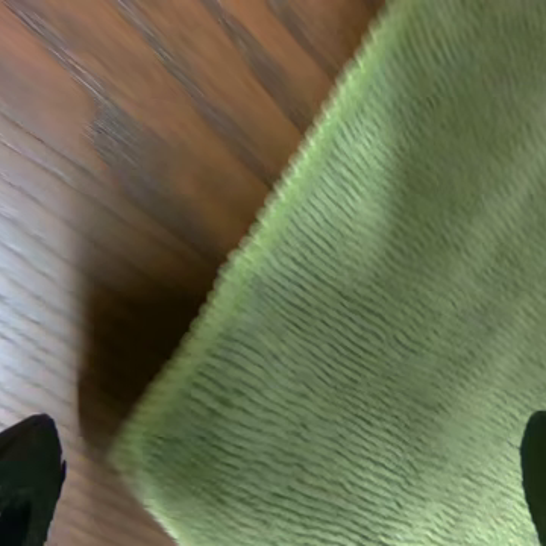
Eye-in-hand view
Is the green cloth seen at (x=502, y=264) sitting left or right of the fingertips?
Right.
How far must the jaws travel forward to reach the level of the green cloth seen at (x=502, y=264)?
About 41 millimetres.
Estimate the vertical offset, in the tool frame, from the end-effector axis to the green cloth seen at (x=502, y=264).
22 millimetres up.
